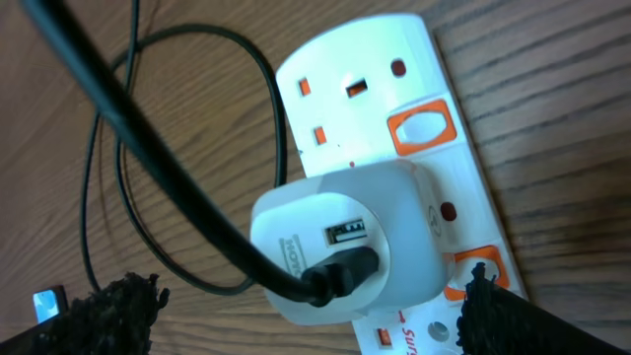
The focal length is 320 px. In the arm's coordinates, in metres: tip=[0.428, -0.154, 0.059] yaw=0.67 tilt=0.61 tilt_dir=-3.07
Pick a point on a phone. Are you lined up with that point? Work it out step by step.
Phone: pixel (49, 300)
Spot straight below the gripper: (382, 238)
Error right in the picture ≈ -0.378 m
Error up in the picture ≈ -0.131 m
Picture right, in the arm's axes = (cos(yaw), sin(yaw)) = (cos(0.67), sin(0.67)) = (0.784, 0.621)
Picture up, in the arm's axes = (-sin(yaw), cos(yaw)) = (-0.621, 0.784)
Move = error right * picture right + error up * picture up = -0.378 * (0.784, 0.621) + (-0.131) * (-0.621, 0.784) = (-0.215, -0.337) m
Goal = tip + move = (0.428, -0.154) + (-0.215, -0.337) = (0.213, -0.491) m
Distance to move = sqrt((-0.215)^2 + (-0.337)^2) = 0.400 m
Lined up (within 0.02 m)? 0.400 >= 0.02, so no
